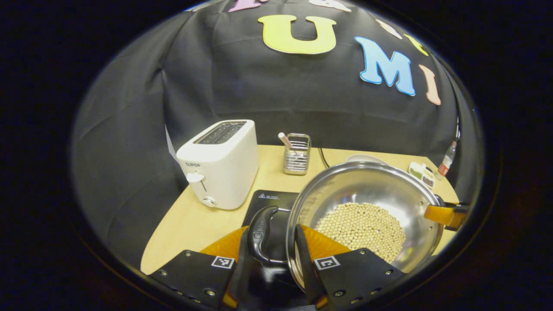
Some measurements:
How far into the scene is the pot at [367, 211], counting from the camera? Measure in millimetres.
202
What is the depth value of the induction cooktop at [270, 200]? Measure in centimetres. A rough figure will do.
29
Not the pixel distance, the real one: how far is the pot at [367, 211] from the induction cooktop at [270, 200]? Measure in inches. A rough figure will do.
8
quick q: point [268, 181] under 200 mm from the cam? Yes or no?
No.
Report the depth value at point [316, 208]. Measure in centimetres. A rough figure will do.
20
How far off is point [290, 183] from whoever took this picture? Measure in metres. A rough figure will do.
0.42
